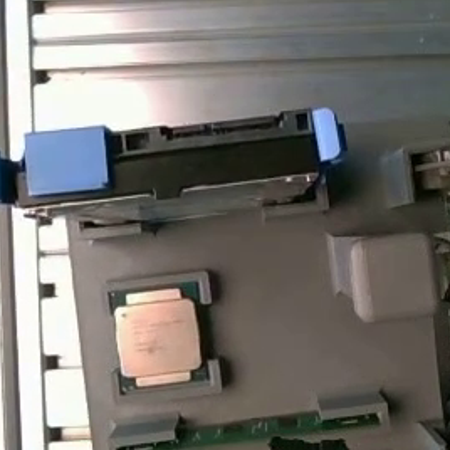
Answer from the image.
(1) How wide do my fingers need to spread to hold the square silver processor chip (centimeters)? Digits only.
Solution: 4.2
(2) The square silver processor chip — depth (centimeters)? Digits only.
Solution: 34.6
